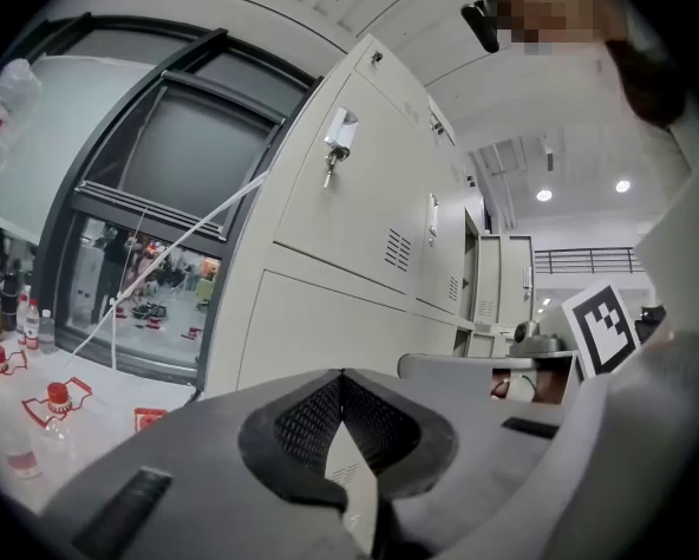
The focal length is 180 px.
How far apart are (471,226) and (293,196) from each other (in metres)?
0.815

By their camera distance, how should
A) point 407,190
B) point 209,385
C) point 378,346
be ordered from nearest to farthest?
point 209,385 → point 378,346 → point 407,190

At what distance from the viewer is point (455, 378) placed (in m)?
0.098

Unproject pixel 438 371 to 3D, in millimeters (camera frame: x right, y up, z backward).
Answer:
(60, -61, -106)

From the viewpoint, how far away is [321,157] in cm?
21.2

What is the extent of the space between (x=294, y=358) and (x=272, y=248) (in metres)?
0.128

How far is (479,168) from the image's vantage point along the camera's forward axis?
3.424m

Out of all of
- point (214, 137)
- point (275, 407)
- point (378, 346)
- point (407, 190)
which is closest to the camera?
point (275, 407)

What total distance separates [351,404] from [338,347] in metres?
0.138

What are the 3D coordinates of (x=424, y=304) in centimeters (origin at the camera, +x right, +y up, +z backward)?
(16.5, -5.3, -37.5)

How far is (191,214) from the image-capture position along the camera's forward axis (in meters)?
0.618

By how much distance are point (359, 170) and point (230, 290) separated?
24.8 cm

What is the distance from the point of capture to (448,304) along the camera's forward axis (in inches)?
18.32

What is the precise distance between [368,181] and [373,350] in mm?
274

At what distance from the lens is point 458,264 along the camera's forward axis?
0.523 m

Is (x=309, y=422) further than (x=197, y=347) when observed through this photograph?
No

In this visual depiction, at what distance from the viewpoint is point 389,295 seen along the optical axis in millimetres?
297

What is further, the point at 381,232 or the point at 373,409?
the point at 381,232

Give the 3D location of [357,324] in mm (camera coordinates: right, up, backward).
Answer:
(11, -64, -252)

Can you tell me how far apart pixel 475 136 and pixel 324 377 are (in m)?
2.191

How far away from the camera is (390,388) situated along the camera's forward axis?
0.078 meters

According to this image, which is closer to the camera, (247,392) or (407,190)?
(247,392)

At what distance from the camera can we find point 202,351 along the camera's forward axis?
64.1cm
